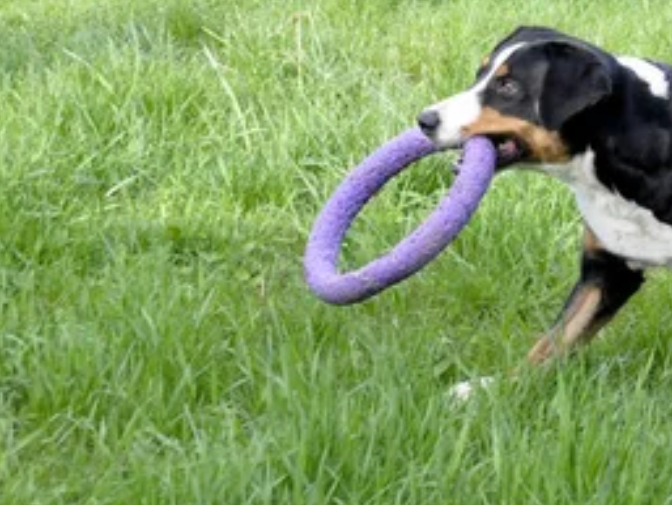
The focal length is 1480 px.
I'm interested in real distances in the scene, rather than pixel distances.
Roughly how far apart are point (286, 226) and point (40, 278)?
800 mm

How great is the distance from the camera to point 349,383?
3.37 metres

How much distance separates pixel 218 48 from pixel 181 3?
0.47 meters

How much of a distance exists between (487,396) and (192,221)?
1.47 metres

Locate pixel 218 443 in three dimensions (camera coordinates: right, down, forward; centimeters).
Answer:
(-22, 37, 293)

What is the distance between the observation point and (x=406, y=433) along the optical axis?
3024 mm

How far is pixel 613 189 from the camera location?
11.6 feet

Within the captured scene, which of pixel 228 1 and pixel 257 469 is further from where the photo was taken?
pixel 228 1

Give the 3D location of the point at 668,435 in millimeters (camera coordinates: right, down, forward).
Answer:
(672, 373, 2977)

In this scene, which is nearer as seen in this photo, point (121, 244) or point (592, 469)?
point (592, 469)

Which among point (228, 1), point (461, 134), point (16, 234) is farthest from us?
point (228, 1)

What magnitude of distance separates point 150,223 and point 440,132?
1270mm

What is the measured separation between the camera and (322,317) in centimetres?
380

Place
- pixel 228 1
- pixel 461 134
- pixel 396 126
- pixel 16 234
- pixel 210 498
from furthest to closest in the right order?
pixel 228 1 > pixel 396 126 > pixel 16 234 > pixel 461 134 > pixel 210 498

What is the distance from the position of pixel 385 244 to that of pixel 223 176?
577mm

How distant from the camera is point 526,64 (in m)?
3.40

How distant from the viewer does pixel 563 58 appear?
3.38 m

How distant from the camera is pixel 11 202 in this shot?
4362 millimetres

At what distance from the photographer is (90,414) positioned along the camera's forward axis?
3227 millimetres

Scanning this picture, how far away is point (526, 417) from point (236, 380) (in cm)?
67

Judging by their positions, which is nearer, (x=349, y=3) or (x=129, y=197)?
(x=129, y=197)

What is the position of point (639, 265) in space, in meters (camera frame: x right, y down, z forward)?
(0.75, 0.03, 3.61)

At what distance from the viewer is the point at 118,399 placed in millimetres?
3292
